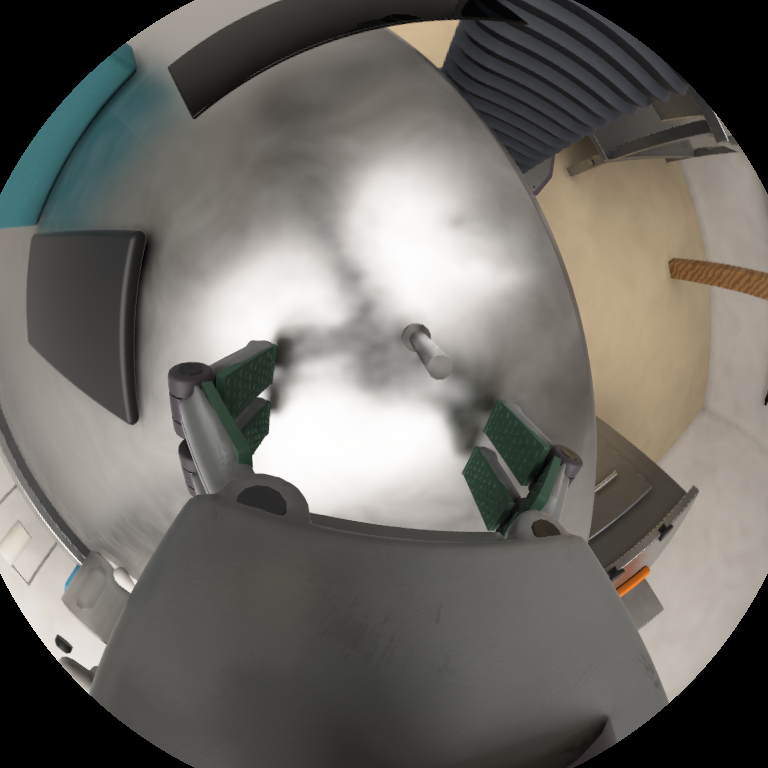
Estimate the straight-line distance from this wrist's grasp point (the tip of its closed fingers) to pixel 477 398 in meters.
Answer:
0.055

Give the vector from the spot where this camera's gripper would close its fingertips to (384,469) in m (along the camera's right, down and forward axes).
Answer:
(0.002, 0.036, 0.025)

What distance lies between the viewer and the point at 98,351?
4.00 inches

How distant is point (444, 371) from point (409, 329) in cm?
4.6

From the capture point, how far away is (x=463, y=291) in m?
0.116

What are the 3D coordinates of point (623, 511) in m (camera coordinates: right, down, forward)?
(0.789, 0.420, 0.511)

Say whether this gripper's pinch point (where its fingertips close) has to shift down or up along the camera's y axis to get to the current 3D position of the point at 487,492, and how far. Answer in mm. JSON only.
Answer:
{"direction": "down", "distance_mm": 36}

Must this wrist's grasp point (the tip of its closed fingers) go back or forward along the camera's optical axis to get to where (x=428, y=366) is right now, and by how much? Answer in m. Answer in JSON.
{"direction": "back", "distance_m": 0.051}

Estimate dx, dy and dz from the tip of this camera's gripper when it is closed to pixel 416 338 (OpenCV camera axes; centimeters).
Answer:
(1.5, -3.6, -2.2)

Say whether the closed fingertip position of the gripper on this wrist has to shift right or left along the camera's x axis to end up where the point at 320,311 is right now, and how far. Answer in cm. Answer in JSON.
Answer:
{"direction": "left", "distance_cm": 2.9}

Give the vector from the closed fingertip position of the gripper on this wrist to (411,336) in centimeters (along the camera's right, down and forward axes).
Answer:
(1.4, -3.9, -1.3)

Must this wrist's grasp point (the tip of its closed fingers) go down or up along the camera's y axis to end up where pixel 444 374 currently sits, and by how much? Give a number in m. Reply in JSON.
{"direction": "up", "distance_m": 0.020}

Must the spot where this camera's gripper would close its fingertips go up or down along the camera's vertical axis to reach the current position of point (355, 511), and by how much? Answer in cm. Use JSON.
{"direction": "down", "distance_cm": 7.3}

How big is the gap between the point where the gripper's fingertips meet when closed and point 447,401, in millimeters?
38

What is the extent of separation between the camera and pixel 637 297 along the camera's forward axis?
0.902 m

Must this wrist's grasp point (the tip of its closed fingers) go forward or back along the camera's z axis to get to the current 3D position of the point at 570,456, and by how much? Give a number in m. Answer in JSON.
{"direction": "back", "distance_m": 0.050}

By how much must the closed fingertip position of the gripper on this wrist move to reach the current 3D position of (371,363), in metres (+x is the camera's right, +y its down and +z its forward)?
(-0.005, -0.027, 0.000)

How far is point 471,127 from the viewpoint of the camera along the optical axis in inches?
3.22
